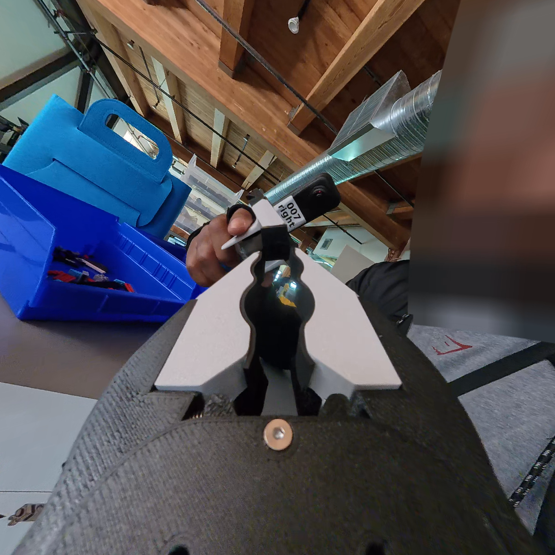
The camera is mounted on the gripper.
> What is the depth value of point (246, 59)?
130.1 in
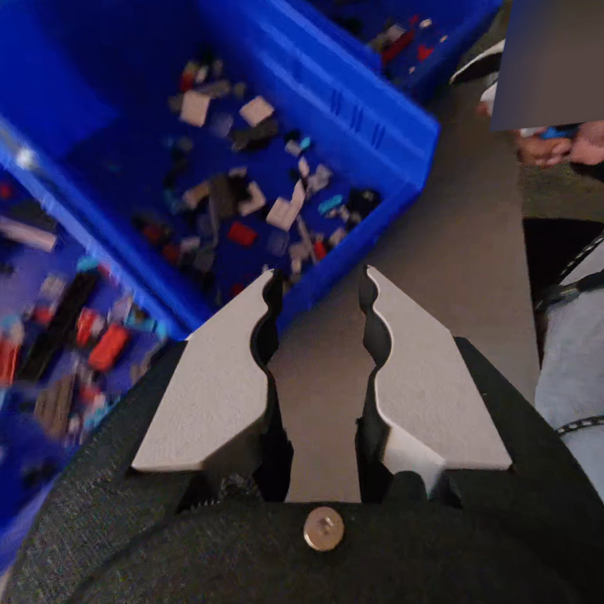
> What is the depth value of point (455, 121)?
13.9 in
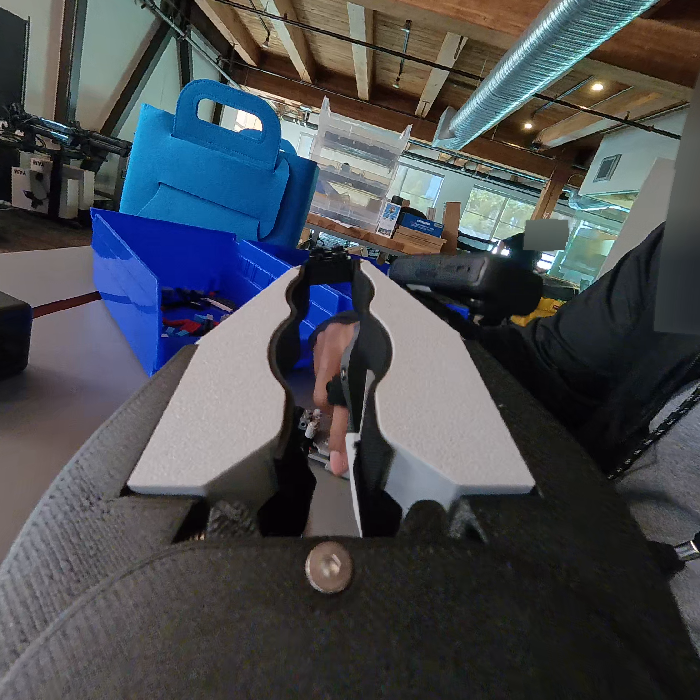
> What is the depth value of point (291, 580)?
2.1 in
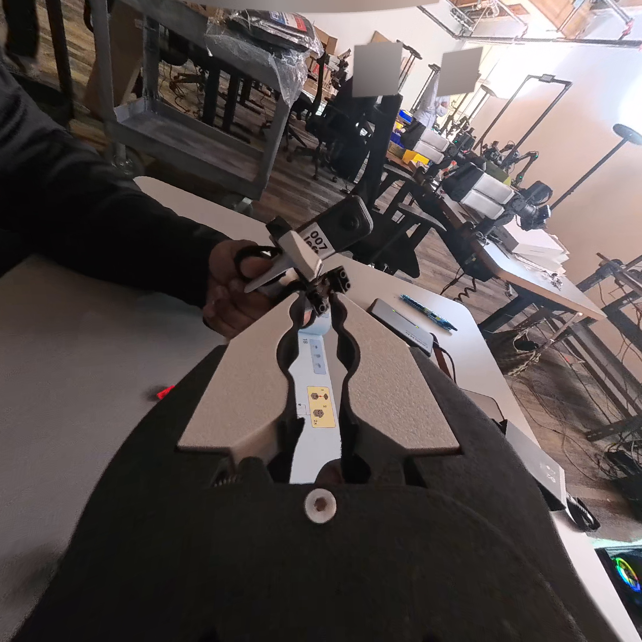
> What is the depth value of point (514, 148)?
138.0 in
